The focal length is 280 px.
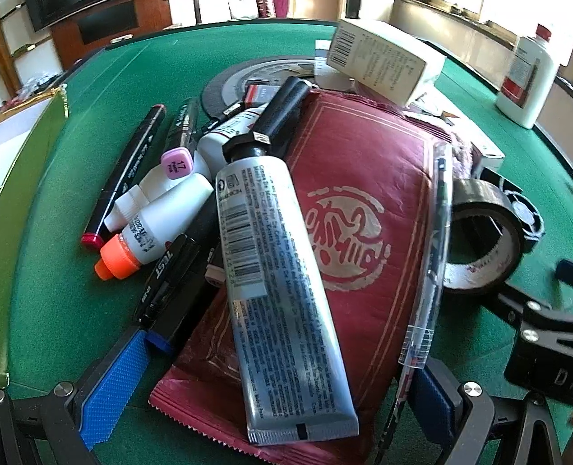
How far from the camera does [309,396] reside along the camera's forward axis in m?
0.079

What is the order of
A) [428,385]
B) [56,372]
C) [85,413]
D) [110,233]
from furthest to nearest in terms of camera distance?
1. [110,233]
2. [56,372]
3. [428,385]
4. [85,413]

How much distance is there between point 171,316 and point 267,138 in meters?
0.080

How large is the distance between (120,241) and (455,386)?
0.155 meters

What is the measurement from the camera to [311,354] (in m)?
0.080

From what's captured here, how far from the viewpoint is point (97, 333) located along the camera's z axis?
11.2 centimetres

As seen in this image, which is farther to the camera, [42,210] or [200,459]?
[42,210]

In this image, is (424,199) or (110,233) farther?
(110,233)

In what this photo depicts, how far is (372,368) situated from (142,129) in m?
0.216

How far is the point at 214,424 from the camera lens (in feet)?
0.269

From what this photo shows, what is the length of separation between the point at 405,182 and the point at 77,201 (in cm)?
21.2

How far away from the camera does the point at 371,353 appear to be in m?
0.084

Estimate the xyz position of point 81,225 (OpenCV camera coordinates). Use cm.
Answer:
(-13.8, -0.7, 15.1)

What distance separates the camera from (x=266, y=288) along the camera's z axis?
3.32 inches

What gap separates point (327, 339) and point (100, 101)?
36.3 cm

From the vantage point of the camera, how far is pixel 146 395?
0.096 metres

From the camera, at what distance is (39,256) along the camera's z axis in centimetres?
13.3

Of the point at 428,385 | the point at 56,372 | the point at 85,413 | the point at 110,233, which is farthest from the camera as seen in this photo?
the point at 110,233

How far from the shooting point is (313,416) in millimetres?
78

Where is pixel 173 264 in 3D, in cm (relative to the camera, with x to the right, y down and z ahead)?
(-4.9, 1.3, 11.1)

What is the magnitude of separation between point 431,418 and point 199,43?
541mm

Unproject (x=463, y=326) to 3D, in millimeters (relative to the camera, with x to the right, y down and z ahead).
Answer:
(98, 49, 123)

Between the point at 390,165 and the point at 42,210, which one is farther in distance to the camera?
the point at 42,210
